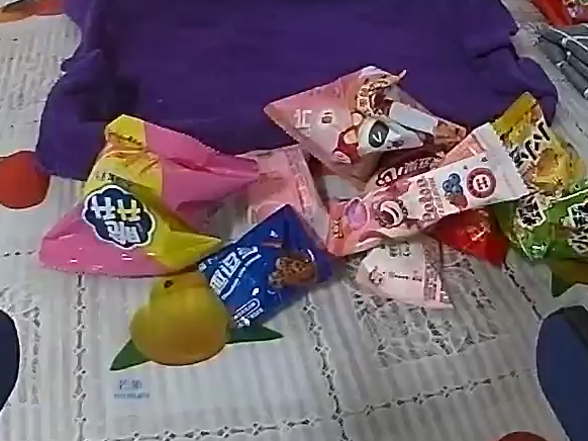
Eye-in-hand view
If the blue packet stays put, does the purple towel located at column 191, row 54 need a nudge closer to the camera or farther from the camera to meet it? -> closer
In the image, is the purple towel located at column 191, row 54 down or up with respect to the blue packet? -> up
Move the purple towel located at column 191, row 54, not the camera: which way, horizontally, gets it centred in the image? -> right
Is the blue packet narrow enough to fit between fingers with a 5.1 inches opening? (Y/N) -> Y
